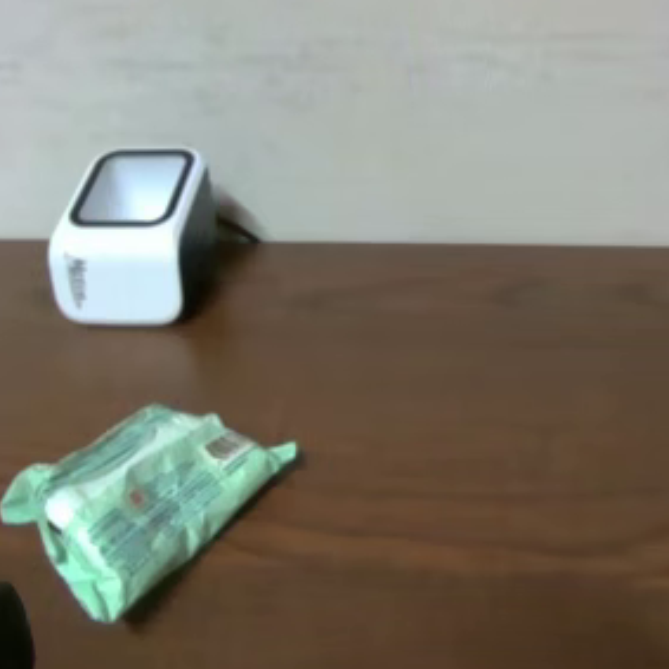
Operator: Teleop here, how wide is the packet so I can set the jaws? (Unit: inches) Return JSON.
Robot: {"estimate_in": 2.6}
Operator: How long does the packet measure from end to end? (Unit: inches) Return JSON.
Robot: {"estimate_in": 3.8}
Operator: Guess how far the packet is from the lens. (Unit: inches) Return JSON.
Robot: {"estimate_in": 12.0}
